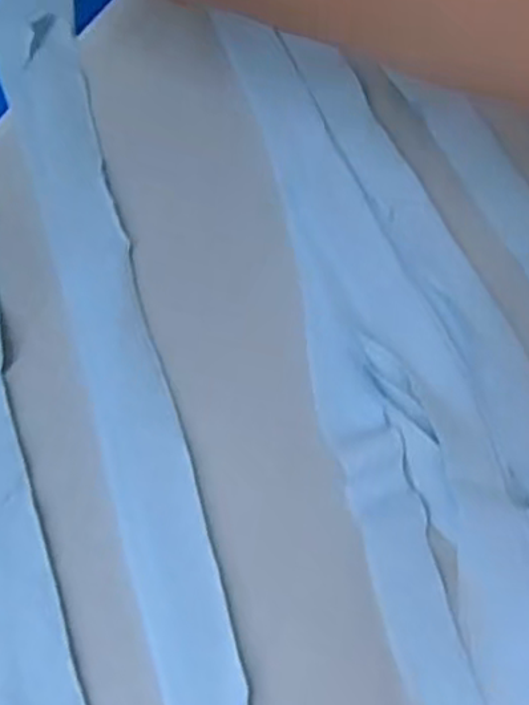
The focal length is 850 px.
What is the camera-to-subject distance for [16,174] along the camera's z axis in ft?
1.668

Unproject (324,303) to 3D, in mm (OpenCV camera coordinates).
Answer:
(34, -28, 480)

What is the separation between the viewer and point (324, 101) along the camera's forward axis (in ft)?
1.750

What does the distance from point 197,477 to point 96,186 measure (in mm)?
189

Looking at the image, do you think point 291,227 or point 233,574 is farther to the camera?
point 291,227

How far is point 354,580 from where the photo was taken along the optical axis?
42.8cm

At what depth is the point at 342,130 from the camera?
1.725ft

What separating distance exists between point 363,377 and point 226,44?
260mm

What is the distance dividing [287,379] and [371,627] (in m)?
0.132

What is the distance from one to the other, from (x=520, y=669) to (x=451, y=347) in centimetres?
16.6

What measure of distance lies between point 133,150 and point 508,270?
0.787 ft

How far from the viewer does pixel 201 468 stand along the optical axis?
1.462ft

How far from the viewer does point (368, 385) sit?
0.453 metres

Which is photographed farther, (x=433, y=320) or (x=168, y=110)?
(x=168, y=110)

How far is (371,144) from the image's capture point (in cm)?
52.4

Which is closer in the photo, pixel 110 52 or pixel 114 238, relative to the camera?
pixel 114 238

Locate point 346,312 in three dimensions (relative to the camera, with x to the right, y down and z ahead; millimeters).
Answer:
(46, -23, 475)

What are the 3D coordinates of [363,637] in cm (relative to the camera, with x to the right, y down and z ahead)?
(4.8, 13.7, 42.1)

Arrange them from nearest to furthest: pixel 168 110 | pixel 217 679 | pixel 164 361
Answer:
1. pixel 217 679
2. pixel 164 361
3. pixel 168 110

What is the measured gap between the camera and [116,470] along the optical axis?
443 millimetres

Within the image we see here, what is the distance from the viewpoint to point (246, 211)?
1.668ft

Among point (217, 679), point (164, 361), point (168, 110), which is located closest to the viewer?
point (217, 679)

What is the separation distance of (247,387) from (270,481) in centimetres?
5.3
